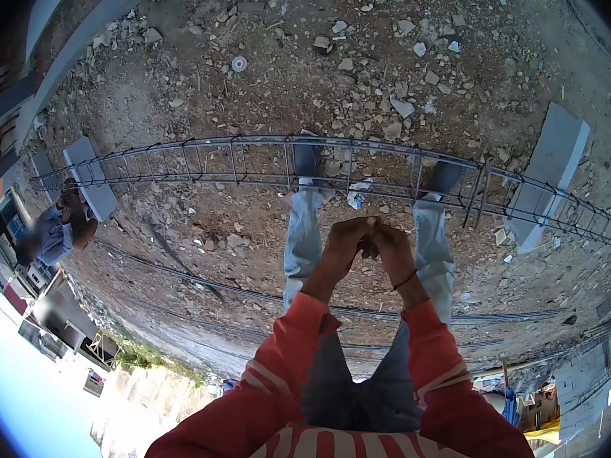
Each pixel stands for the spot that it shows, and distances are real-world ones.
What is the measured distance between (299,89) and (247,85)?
0.195m

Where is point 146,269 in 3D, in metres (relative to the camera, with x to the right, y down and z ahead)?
(-1.748, 0.444, 2.125)

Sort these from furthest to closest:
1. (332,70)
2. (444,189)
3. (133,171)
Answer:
1. (133,171)
2. (444,189)
3. (332,70)

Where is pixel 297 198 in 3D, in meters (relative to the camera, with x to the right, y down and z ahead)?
(-0.028, -0.108, 0.826)

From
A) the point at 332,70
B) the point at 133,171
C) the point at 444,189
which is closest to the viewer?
the point at 332,70

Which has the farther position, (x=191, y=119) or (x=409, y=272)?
(x=191, y=119)

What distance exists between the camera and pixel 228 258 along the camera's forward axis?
147.6 cm

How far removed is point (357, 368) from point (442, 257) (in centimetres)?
254.5

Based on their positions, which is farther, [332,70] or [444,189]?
[444,189]

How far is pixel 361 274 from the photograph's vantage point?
4.106 feet

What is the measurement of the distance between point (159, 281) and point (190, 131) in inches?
78.38

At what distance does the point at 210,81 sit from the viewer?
28.49 inches

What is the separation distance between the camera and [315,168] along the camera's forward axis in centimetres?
84.0

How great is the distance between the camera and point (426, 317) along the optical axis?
12.98 inches

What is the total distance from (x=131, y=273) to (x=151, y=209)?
5.631ft

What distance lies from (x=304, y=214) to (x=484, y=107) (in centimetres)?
75.9

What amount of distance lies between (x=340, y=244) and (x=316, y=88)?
57.0cm

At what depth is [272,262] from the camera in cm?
137.2

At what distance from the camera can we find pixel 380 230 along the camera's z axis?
0.414 m

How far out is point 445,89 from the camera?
56.7cm

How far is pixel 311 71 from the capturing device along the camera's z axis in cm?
64.4

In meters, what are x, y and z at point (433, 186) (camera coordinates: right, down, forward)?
(0.500, -0.170, 0.815)
